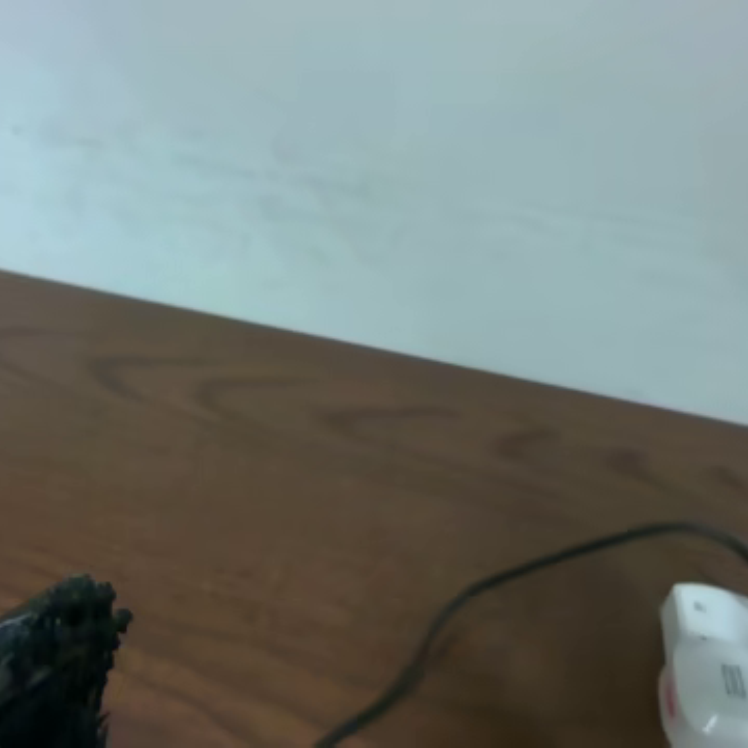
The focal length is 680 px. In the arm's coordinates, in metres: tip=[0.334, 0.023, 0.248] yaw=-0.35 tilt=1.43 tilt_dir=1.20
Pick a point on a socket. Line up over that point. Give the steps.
Socket: pixel (724, 670)
Spot straight below the gripper: below the picture
Gap right in the picture ≈ 0.166 m
Gap up in the picture ≈ 0.131 m
Picture right, in the arm's axes = (cos(yaw), sin(yaw)) = (cos(-0.35), sin(-0.35)) = (0.939, -0.343)
Picture up, in the arm's axes = (-sin(yaw), cos(yaw)) = (0.343, 0.939)
Move = gap right × picture right + gap up × picture up = 0.166 × (0.939, -0.343) + 0.131 × (0.343, 0.939) = (0.201, 0.066) m
Target = tip + move = (0.334, 0.023) + (0.201, 0.066) = (0.535, 0.089) m
Distance to move = √(0.201² + 0.066²) = 0.212 m
Already lined up (within 0.02 m)? 0.212 ≥ 0.02, so no
